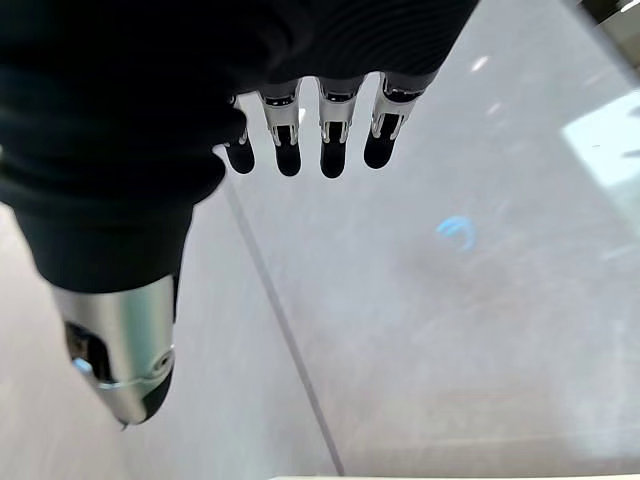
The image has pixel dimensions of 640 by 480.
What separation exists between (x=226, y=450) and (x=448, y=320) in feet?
1.489

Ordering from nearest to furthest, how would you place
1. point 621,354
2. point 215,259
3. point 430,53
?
point 430,53 < point 621,354 < point 215,259

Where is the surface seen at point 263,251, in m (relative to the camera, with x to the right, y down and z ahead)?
(-0.075, -0.006, 0.583)

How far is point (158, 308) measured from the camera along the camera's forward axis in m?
0.071

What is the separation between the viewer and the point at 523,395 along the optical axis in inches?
16.76

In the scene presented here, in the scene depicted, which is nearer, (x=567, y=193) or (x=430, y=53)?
(x=430, y=53)

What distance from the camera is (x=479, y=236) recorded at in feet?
1.515

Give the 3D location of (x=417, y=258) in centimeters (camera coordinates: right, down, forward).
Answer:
(17.6, 0.6, 48.7)

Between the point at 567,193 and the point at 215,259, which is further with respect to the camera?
the point at 215,259

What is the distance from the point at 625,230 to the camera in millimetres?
394

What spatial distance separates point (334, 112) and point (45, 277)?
0.131 metres

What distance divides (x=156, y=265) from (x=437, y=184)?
1.615 feet

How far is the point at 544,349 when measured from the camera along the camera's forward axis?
1.403 ft

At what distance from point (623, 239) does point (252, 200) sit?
0.548m

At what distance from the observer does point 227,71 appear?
61 millimetres

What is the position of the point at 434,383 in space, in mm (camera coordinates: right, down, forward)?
(194, 192, 468)

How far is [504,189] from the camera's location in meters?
0.456

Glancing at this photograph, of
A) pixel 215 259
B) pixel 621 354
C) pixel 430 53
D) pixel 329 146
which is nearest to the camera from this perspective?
pixel 430 53

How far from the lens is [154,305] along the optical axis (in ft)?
0.228

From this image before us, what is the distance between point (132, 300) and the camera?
6.3cm

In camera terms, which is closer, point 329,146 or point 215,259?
point 329,146

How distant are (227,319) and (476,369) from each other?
16.47 inches

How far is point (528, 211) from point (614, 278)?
13.0 centimetres
